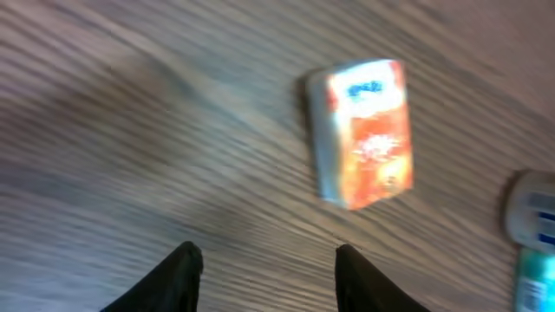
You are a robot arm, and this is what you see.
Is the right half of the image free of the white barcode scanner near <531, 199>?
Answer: No
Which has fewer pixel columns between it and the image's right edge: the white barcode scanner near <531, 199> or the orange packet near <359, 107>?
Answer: The white barcode scanner
